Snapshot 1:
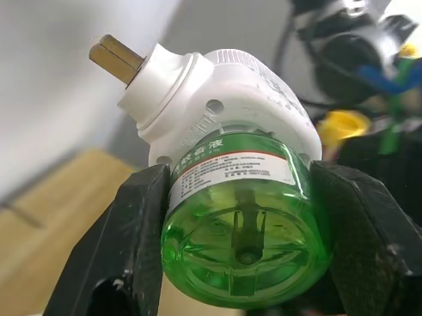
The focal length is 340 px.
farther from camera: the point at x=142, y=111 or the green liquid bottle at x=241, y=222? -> The point at x=142, y=111.
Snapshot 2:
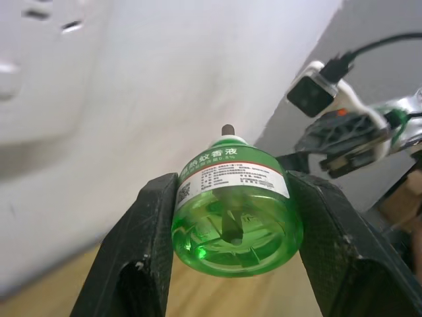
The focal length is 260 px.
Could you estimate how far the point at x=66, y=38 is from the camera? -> Roughly 120 mm.
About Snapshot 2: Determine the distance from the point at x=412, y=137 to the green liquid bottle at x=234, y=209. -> Roughly 255 mm.
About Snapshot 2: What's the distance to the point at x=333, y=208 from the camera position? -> Roughly 68 mm.
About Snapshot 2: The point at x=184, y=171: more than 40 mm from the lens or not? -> Yes.
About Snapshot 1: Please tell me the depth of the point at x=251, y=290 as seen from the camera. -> Roughly 88 mm.
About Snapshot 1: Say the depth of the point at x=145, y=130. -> Roughly 105 mm.
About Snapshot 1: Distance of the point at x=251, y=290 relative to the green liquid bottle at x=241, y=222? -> Roughly 22 mm.
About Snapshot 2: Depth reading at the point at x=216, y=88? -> Roughly 338 mm.
